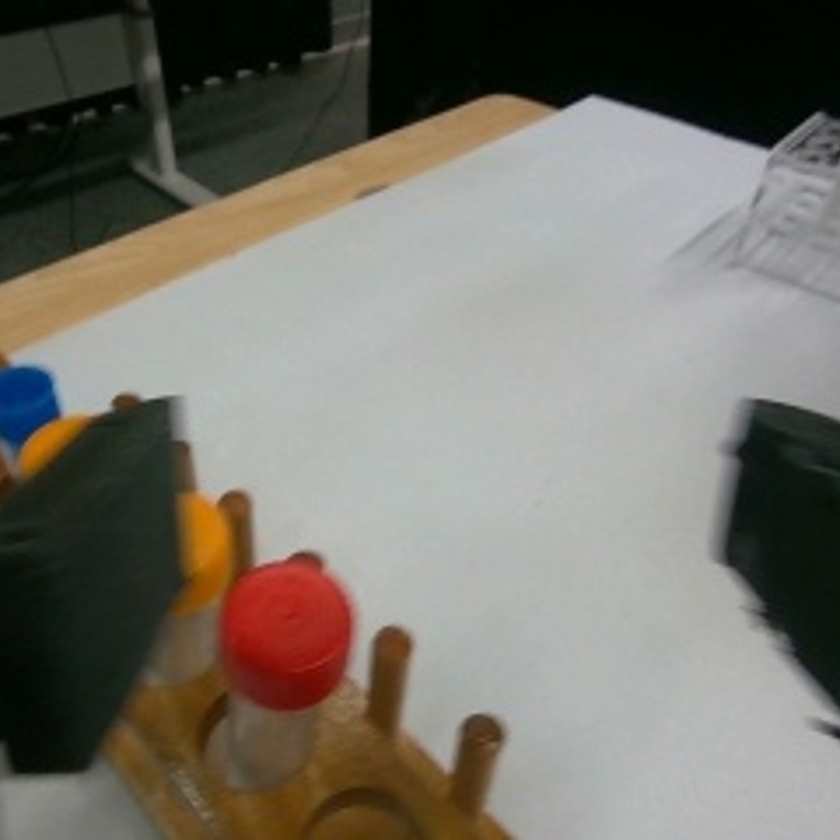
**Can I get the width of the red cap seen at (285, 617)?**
0.020 m

